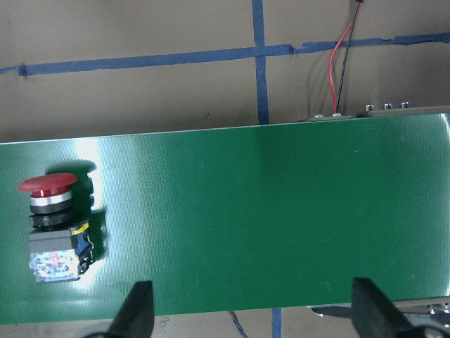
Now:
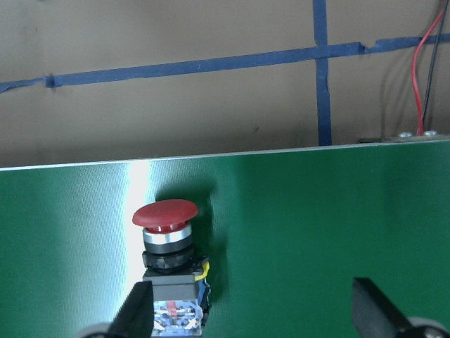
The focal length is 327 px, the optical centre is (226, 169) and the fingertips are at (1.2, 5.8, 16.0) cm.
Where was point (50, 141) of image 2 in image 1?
[17, 123]
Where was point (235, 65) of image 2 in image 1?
[189, 60]
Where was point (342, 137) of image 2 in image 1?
[277, 121]
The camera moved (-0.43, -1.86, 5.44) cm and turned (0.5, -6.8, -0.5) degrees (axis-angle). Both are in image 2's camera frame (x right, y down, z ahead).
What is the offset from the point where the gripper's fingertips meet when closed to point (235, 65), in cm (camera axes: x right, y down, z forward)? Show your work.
Match in image 1: (189, 60)
Lens distortion: small
With the camera's turn undone = (189, 60) rotated by (-0.5, 6.8, 0.5) degrees = (229, 64)
Parallax in x = 229 − 235 = -6 px, too small to triangulate
Depth ≈ 27.2 cm
Right of the camera = (x − centre x) × depth / focal length = (235 − 226) × 27.2 / 327 = 0.7 cm
Down from the camera = (y − centre y) × depth / focal length = (65 − 169) × 27.2 / 327 = -8.7 cm
Offset = (right, down, depth) − fingertips = (0.7, -8.7, 27.2) − (1.2, 5.8, 16.0) = (-0.5, -14.5, 11.2) cm
Between the fingers? no
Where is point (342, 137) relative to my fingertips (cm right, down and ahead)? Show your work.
Match in image 1: (277, 121)
Lens distortion: small
With the camera's turn undone = (277, 121) rotated by (-0.5, 6.8, 0.5) degrees = (318, 123)
Parallax in x = 318 − 342 = -24 px
Pixels from centre = 318 − 226 = 92 px
Depth = (focal length × move right − pixels from centre × move ahead) / parallax = (327 × (-0.43) − 92 × 5.44) / (-24) = (-140.61 − 500.48) / (-24) = -641.09 / (-24) = 26.7 cm
Right of the camera = (x − centre x) × depth / focal length = (342 − 226) × 26.7 / 327 = 9.5 cm
Down from the camera = (y − centre y) × depth / focal length = (137 − 169) × 26.7 / 327 = -2.6 cm
Offset = (right, down, depth) − fingertips = (9.5, -2.6, 26.7) − (1.2, 5.8, 16.0) = (8.3, -8.4, 10.7) cm
Between the fingers? no
